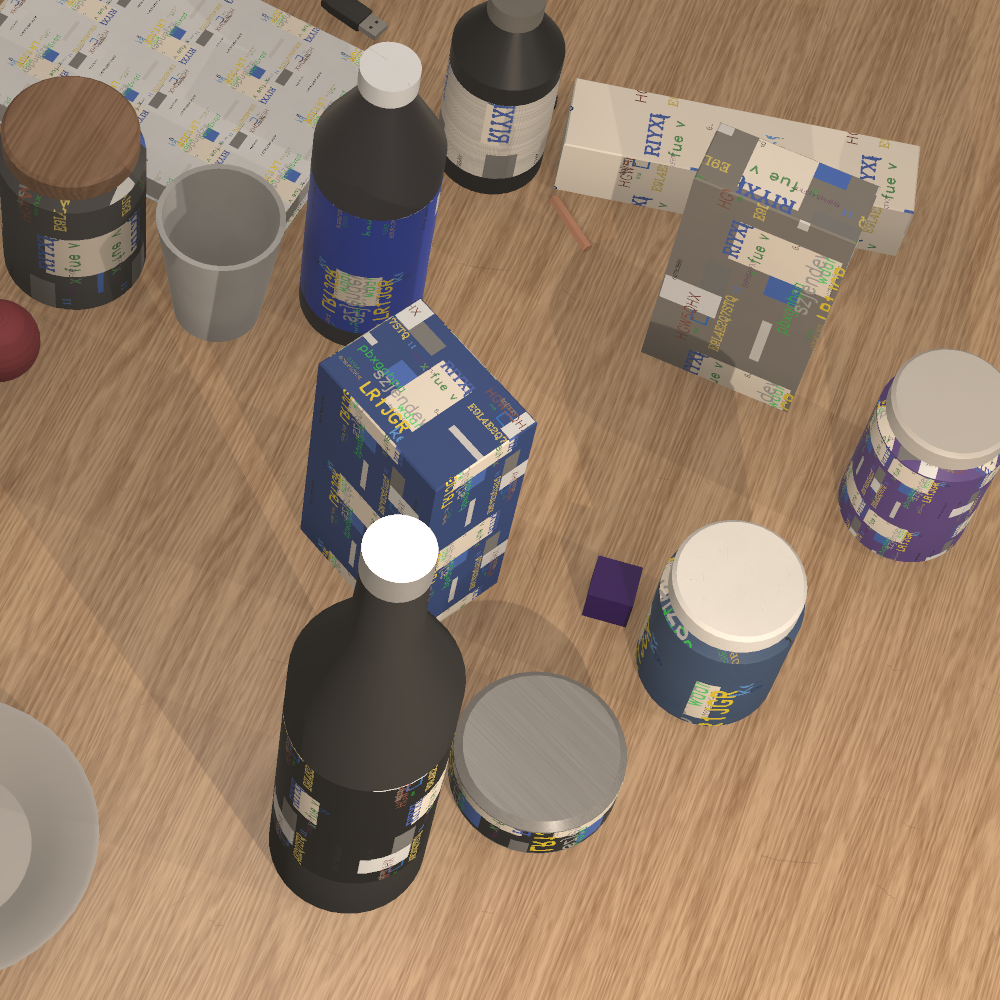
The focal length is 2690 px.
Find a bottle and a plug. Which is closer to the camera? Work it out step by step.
Bottle: pixel (371, 198), depth ~ 132.0 cm
Plug: pixel (356, 16), depth ~ 153.8 cm
Comparison: 132.0 < 153.8
Answer: bottle
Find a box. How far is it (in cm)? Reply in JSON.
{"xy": [416, 452], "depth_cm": 122.4}
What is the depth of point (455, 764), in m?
1.296
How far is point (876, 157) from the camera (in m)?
1.490
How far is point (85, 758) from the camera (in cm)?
130.8
